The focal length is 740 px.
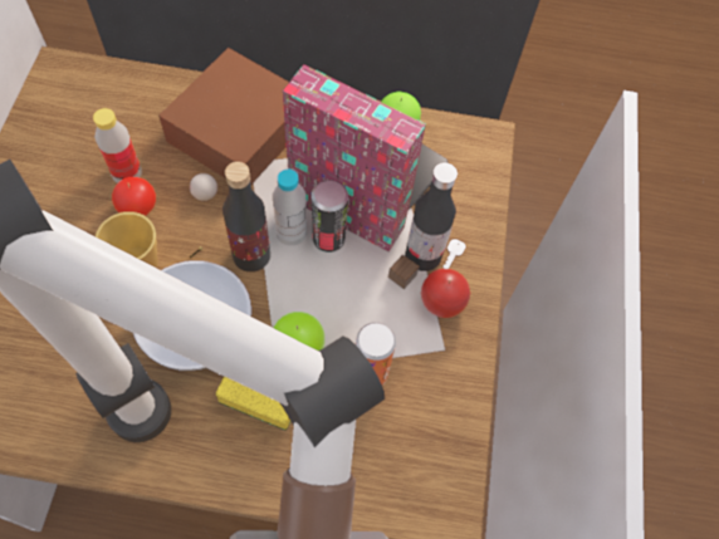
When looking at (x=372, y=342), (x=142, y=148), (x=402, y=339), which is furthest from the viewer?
(x=142, y=148)

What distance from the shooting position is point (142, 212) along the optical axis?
3.775 ft

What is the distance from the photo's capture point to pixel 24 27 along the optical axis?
1266mm

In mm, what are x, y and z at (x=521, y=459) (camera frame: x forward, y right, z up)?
(1513, 333, -391)

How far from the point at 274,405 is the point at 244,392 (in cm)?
4.6

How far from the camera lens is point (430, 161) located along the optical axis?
4.099 feet

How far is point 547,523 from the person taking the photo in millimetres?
1242

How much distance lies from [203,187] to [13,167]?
2.208 ft

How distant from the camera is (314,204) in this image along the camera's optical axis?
1057 millimetres

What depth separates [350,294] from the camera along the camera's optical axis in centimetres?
113.8

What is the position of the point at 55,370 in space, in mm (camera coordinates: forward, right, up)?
(1063, -436, -145)

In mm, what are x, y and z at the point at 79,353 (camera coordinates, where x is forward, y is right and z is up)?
(725, -274, -83)

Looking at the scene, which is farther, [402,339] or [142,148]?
[142,148]

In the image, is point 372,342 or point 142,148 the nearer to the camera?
point 372,342

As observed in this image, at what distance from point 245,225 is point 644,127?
5.664 ft

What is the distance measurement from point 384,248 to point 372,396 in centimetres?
59.7

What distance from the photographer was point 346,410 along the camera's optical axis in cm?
58.2

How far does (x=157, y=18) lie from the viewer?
5.003 feet

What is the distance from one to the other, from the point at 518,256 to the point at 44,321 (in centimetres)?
163.0

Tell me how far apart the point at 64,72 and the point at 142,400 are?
0.675 m

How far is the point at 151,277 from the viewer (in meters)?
0.539

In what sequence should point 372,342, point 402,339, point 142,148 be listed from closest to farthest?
point 372,342 → point 402,339 → point 142,148
